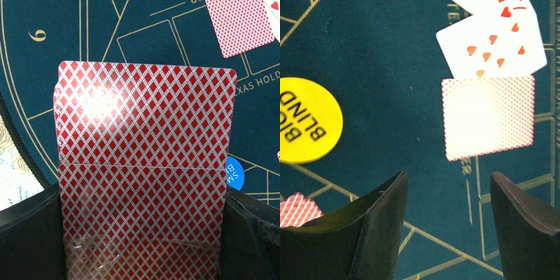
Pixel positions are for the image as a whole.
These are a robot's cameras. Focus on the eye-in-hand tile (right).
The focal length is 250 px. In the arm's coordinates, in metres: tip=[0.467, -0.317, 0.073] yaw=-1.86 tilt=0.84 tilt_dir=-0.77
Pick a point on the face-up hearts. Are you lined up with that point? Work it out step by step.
Face-up hearts: pixel (494, 44)
Where the gripper would land if lowered straight down: (422, 158)
Offset right in the image ≈ 0.060 m
Offset up in the image ≈ 0.088 m
Image right, in the arm's axes = (cos(yaw), sin(yaw)) = (cos(-1.86), sin(-1.86)) = (-0.285, -0.958)
Image up, in the arm's axes = (-sin(yaw), cos(yaw)) = (0.958, -0.285)
Move = offset right · image right + offset up · image up = 0.060 · (-0.285, -0.958) + 0.088 · (0.958, -0.285) = (0.067, -0.083) m
Target = tip + move = (0.467, -0.317) + (0.067, -0.083) = (0.534, -0.400) m
Length of the move = √(0.067² + (-0.083)²) = 0.107 m
Lined up (within 0.02 m)? 0.107 ≥ 0.02, so no
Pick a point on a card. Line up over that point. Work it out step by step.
Card: pixel (489, 117)
Where the gripper would land if lowered straight down: (422, 158)
Offset right in the image ≈ 0.059 m
Offset up in the image ≈ 0.030 m
Image right, in the arm's axes = (cos(yaw), sin(yaw)) = (cos(-1.86), sin(-1.86)) = (-0.285, -0.958)
Image up, in the arm's axes = (-sin(yaw), cos(yaw)) = (0.958, -0.285)
Move = offset right · image right + offset up · image up = 0.059 · (-0.285, -0.958) + 0.030 · (0.958, -0.285) = (0.012, -0.065) m
Target = tip + move = (0.467, -0.317) + (0.012, -0.065) = (0.479, -0.382) m
Length of the move = √(0.012² + (-0.065)²) = 0.066 m
Lined up already (within 0.02 m)? 0.066 ≥ 0.02, so no
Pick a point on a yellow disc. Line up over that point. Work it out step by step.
Yellow disc: pixel (293, 119)
Where the gripper would land if lowered straight down: (422, 158)
Offset right in the image ≈ -0.082 m
Offset up in the image ≈ 0.032 m
Image right, in the arm's axes = (cos(yaw), sin(yaw)) = (cos(-1.86), sin(-1.86)) = (-0.285, -0.958)
Image up, in the arm's axes = (-sin(yaw), cos(yaw)) = (0.958, -0.285)
Move = offset right · image right + offset up · image up = -0.082 · (-0.285, -0.958) + 0.032 · (0.958, -0.285) = (0.054, 0.069) m
Target = tip + move = (0.467, -0.317) + (0.054, 0.069) = (0.521, -0.248) m
Length of the move = √(0.054² + 0.069²) = 0.088 m
Lined up already (within 0.02 m)? 0.088 ≥ 0.02, so no
